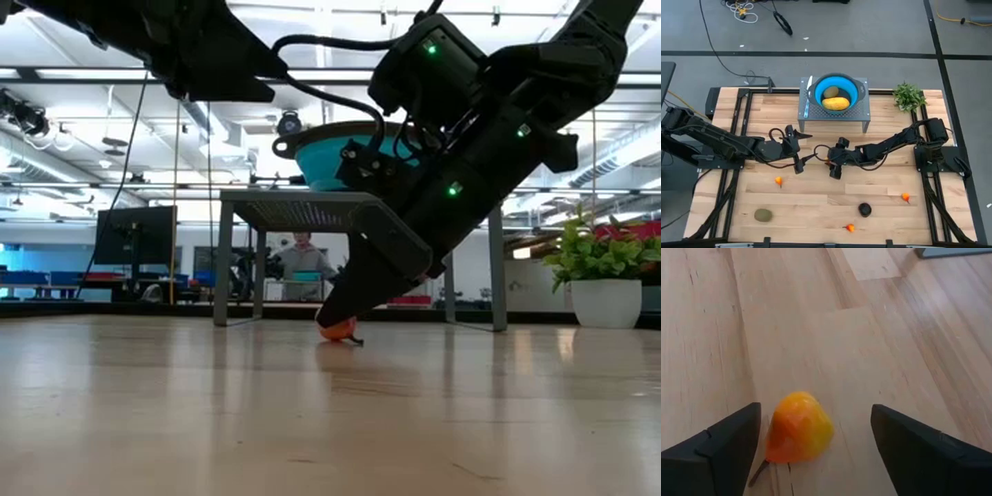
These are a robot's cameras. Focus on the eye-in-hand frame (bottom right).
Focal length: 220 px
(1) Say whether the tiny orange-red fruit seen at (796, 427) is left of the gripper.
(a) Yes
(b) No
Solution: (a)
